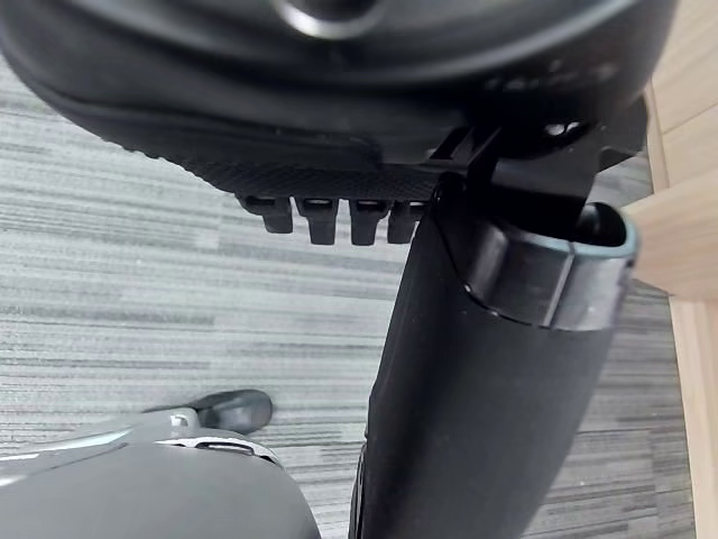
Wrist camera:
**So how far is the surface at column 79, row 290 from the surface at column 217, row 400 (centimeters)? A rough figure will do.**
26 cm

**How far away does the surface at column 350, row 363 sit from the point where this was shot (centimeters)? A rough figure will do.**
61 cm

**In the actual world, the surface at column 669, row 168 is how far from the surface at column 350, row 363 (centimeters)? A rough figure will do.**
100 cm

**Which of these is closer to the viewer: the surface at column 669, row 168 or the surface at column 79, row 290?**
The surface at column 79, row 290

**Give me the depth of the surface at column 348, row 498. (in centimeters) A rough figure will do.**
58 cm

